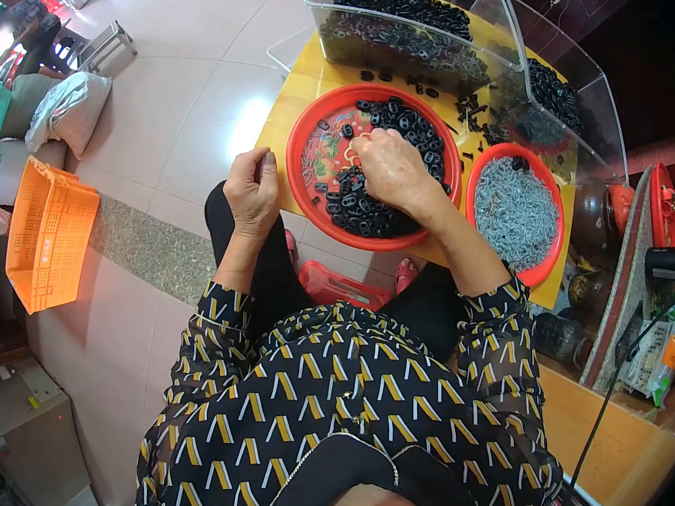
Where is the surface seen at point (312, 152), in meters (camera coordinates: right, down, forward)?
(-0.035, -0.141, 0.359)

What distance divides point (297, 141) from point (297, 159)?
0.03 metres

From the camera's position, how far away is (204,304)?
12.13 inches

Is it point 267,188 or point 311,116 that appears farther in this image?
point 311,116

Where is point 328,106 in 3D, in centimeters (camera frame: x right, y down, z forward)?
(-1.1, -21.3, 35.0)

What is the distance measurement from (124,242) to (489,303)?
121.8 cm

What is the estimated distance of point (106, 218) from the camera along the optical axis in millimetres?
869

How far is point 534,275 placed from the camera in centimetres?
37.4

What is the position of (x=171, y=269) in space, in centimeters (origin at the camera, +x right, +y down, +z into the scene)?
(-60.9, 6.2, 85.3)

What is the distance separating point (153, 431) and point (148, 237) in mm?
937

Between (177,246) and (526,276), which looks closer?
(526,276)

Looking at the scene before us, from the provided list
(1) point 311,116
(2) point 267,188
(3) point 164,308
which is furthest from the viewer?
(3) point 164,308

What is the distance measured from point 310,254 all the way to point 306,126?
0.57 m

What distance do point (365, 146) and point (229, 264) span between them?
8.59 inches

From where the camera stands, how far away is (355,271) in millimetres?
895

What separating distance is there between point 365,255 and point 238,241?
62.9 centimetres

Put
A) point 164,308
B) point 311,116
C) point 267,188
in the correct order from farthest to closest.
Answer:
point 164,308 > point 311,116 > point 267,188

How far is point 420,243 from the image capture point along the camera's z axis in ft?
1.16

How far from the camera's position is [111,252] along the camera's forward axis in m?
0.85

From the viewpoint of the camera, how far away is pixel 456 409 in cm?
17.6

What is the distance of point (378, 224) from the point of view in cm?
34.8

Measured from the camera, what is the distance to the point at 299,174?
34.9cm
